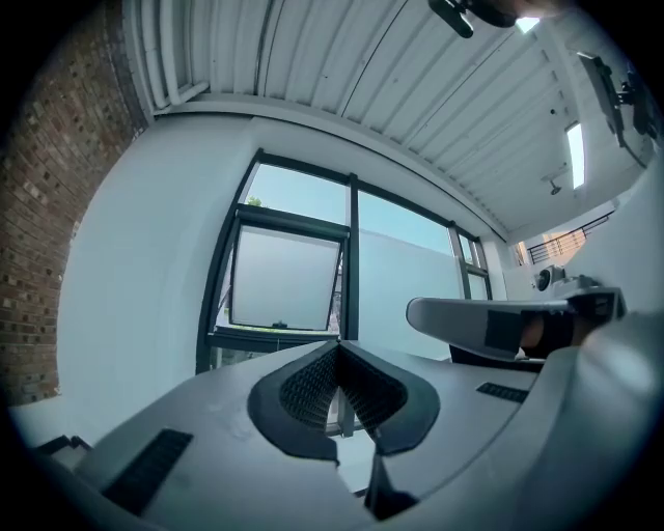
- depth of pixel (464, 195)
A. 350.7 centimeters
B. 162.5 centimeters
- B.
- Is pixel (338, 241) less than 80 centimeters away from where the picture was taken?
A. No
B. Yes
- A.
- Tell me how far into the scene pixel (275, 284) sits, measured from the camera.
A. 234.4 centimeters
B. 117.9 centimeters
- B.
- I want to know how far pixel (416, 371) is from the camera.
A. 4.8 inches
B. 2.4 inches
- B.
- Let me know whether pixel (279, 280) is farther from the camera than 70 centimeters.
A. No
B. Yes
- B.
